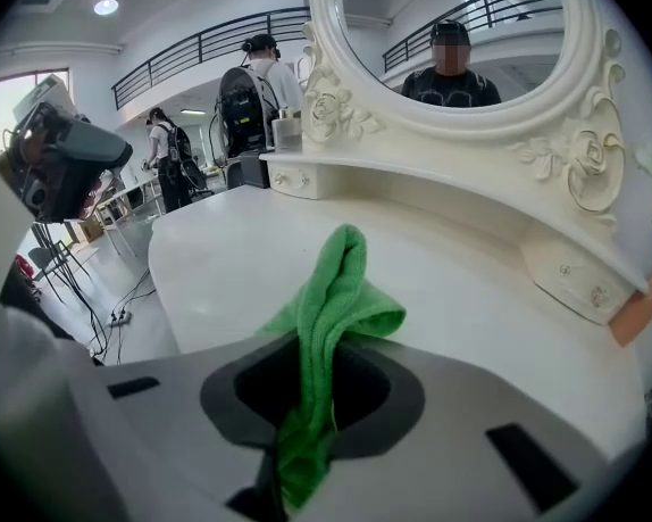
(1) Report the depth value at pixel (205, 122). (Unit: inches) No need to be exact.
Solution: About 120 inches
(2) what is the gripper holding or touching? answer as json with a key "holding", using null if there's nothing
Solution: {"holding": "green cloth"}
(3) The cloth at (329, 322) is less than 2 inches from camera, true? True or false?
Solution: False
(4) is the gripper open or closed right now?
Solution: looks closed
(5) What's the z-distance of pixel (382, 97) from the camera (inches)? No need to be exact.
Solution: About 9 inches
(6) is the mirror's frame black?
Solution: no, it's white
